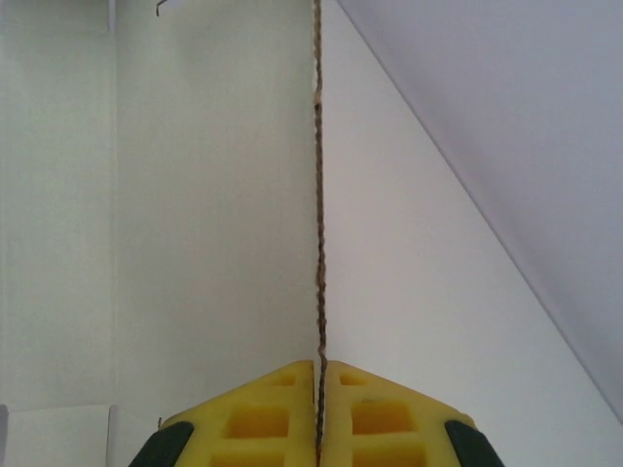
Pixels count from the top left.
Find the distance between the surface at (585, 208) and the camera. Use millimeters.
Approximately 507 millimeters.
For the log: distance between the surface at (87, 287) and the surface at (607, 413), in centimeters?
Approximately 58.4 centimeters.
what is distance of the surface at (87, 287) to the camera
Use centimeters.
Approximately 14.9 centimeters.
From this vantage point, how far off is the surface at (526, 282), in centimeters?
Approximately 50.3 centimeters.
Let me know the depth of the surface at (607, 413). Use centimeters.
Approximately 46.3 centimeters.
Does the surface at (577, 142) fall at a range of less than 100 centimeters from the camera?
Yes.
